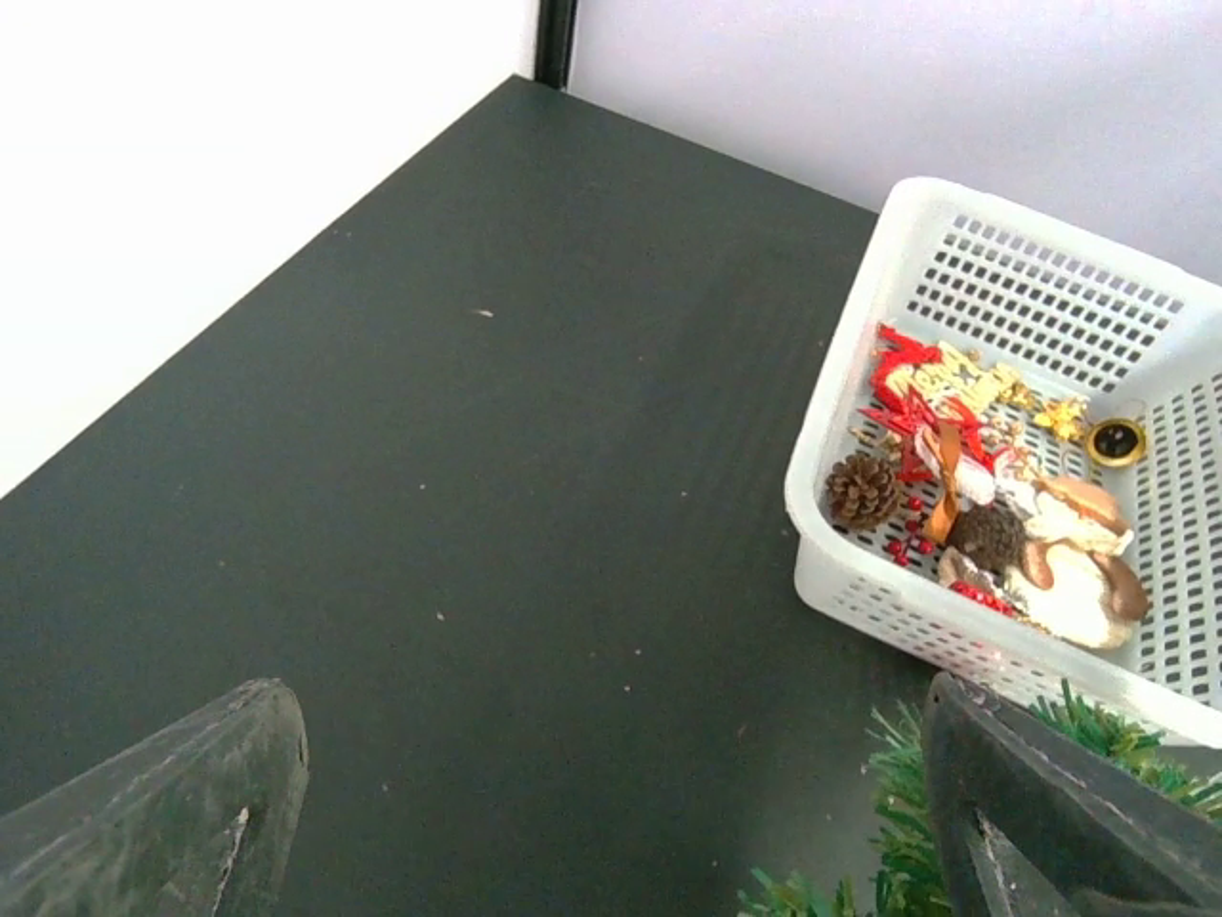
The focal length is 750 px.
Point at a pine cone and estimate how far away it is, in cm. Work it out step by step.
Pixel: (863, 488)
Opposite edges: (858, 453), (869, 528)
Size in the image = sqrt((869 - 858)**2 + (528 - 453)**2) = 76 px
Physical size ~ 4.5 cm
Depth = focal length * physical size / size in the image = 750 * 4.5 / 76 = 44.4 cm
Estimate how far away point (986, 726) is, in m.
0.08
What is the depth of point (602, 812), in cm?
34.4
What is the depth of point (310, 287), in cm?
50.9
